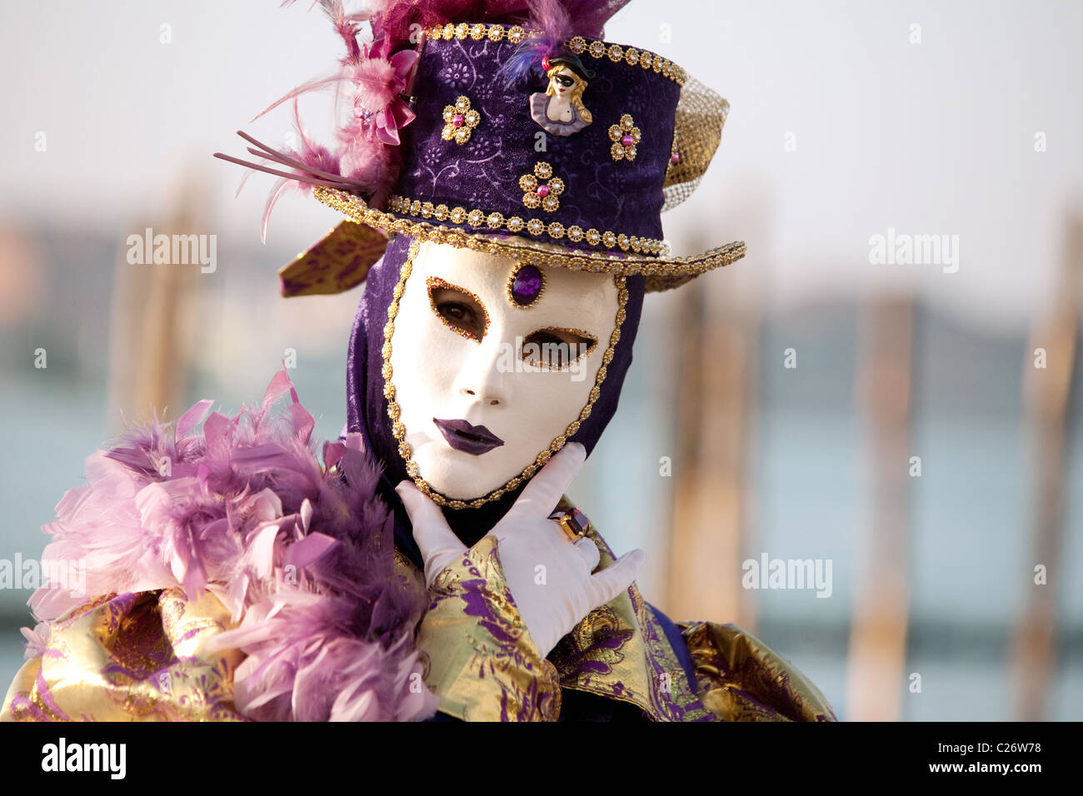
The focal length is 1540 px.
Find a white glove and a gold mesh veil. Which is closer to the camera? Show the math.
White glove: pixel (531, 552), depth ≈ 118.4 cm
Gold mesh veil: pixel (693, 140), depth ≈ 135.8 cm
Compare the depths: 118.4 < 135.8
Closer: white glove
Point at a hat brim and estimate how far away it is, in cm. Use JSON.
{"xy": [537, 249], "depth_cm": 117.2}
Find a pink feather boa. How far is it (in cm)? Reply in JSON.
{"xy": [255, 555], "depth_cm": 108.5}
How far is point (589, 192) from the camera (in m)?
1.204
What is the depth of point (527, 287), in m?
1.190
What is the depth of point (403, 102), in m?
1.218
